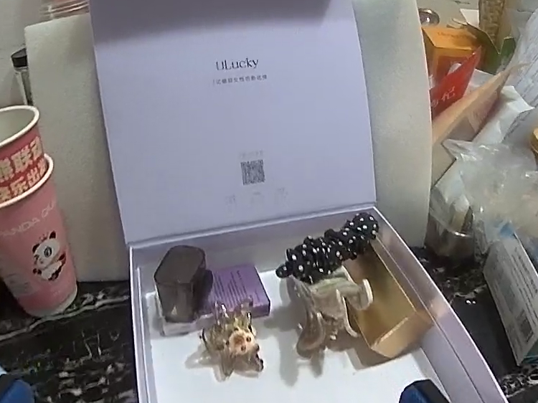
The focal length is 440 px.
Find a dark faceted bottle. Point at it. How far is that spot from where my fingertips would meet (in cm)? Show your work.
Where the fingertips would meet: pixel (210, 366), depth ≈ 13.1 cm
Dark faceted bottle: pixel (183, 289), depth ≈ 32.6 cm
Ahead = object depth − fingertip depth = 32.6 − 13.1 = 19.5 cm
Right of the fingertips ≈ -2.0 cm
Down from the fingertips ≈ -0.7 cm
Straight-line distance = √(ahead² + right² + down²) = √(19.5² + (-2.0)² + (-0.7)²) = 19.6 cm
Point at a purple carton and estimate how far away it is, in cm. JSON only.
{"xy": [242, 287], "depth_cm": 37.2}
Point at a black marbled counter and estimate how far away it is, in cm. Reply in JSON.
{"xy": [85, 363], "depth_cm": 34.8}
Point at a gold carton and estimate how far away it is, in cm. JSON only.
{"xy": [386, 320], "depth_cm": 30.2}
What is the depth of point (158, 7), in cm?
31.6
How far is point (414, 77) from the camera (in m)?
0.330
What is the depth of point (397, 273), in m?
0.341
